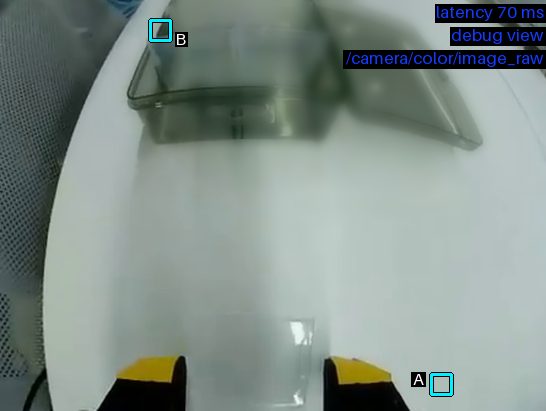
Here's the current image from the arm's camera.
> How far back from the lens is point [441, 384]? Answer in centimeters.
11.0 centimetres
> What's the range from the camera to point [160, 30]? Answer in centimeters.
14.1 centimetres
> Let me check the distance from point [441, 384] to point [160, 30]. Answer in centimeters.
30.0 centimetres
